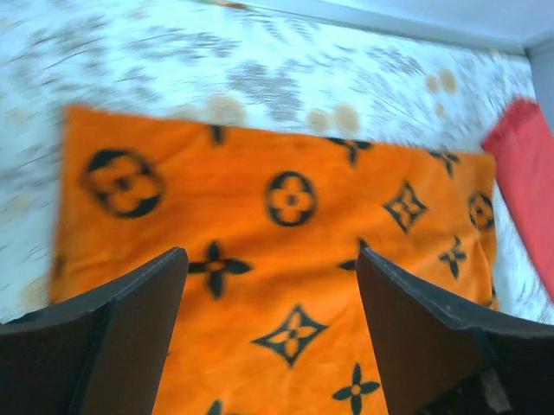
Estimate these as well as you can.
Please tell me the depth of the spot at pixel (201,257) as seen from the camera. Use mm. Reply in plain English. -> Along the camera's viewing axis, the spot at pixel (201,257) is 264 millimetres out.
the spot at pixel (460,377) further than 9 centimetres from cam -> no
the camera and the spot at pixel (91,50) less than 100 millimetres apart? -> no
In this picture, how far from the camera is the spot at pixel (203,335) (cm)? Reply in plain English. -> The distance from the camera to the spot at pixel (203,335) is 25.9 centimetres.
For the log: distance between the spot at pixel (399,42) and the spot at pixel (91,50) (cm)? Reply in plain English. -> Going straight from the spot at pixel (399,42) to the spot at pixel (91,50) covers 37.0 centimetres.
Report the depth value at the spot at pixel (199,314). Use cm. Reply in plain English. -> The spot at pixel (199,314) appears at a camera distance of 25.8 centimetres.
